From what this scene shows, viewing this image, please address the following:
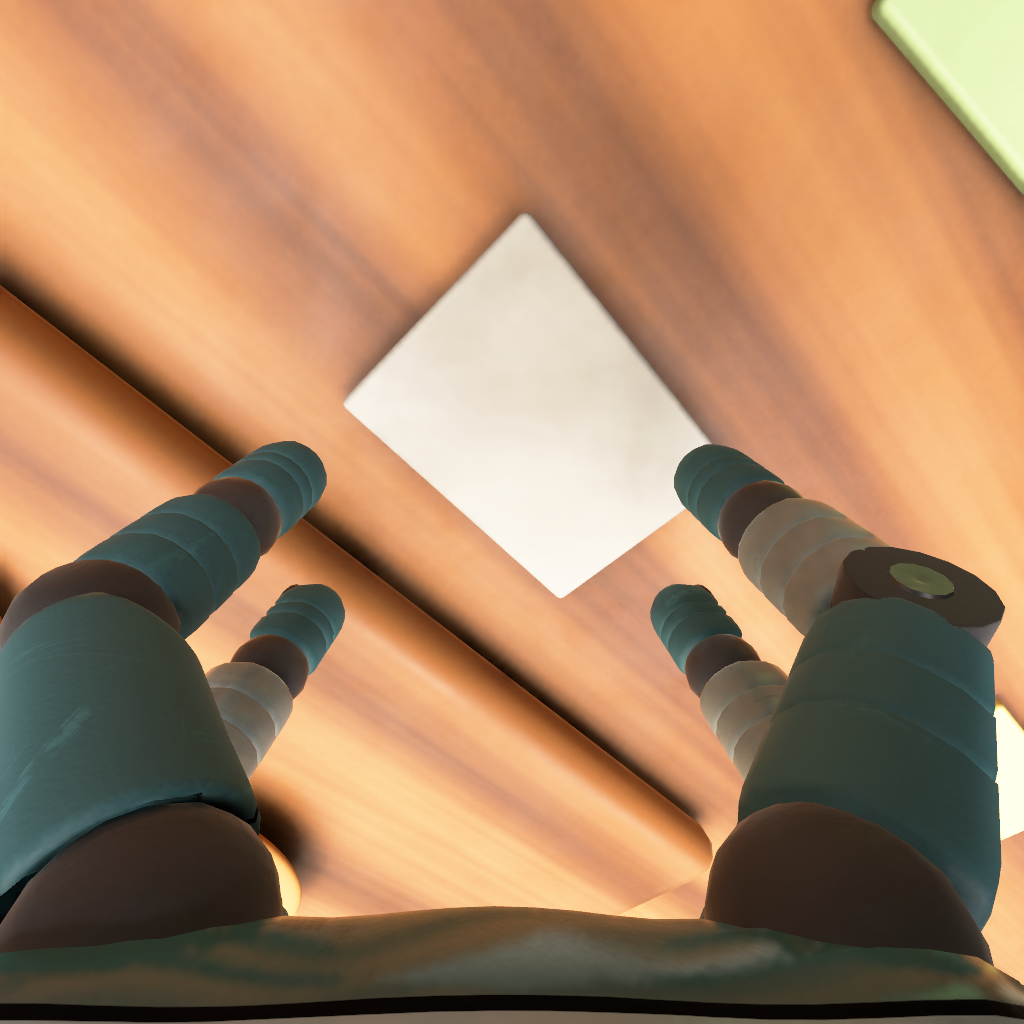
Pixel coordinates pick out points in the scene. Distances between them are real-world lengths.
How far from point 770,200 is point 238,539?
14.3 cm

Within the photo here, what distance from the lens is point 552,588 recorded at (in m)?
0.18

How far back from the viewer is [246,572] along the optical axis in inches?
3.57

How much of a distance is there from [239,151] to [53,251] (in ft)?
0.18

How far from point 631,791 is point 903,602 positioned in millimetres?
183

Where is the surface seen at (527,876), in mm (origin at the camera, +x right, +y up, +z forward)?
(7, -157, 233)

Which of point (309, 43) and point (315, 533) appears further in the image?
point (315, 533)

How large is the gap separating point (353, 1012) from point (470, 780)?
0.618 feet

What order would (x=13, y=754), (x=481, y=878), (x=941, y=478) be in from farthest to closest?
1. (x=481, y=878)
2. (x=941, y=478)
3. (x=13, y=754)

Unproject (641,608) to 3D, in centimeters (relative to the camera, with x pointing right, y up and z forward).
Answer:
(4.6, -3.5, 19.4)

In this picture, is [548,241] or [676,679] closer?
[548,241]

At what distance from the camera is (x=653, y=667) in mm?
208

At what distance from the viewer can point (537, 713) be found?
198 millimetres

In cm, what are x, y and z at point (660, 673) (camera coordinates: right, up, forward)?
(5.8, -6.3, 21.0)

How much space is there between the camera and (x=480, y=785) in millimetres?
203

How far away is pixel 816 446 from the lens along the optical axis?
165 mm

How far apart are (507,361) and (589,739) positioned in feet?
0.51

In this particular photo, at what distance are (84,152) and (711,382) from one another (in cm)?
16.6

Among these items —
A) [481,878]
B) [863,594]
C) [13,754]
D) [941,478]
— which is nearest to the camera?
[13,754]

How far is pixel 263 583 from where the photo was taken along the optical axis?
156 millimetres

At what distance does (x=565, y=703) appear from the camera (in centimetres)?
21.7

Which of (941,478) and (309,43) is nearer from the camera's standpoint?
(309,43)

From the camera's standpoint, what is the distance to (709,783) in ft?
0.80
